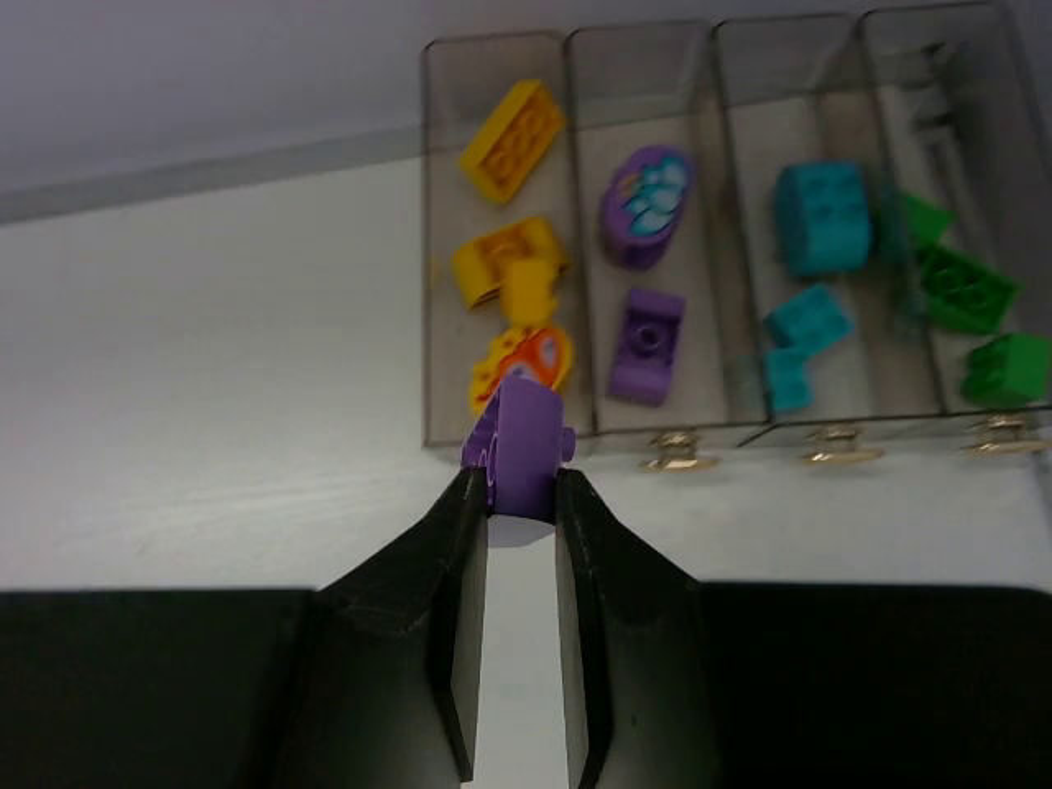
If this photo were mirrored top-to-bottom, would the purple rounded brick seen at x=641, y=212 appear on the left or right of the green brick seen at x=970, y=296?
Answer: left
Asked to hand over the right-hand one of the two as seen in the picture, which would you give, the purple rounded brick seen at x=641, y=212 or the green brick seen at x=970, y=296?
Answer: the green brick
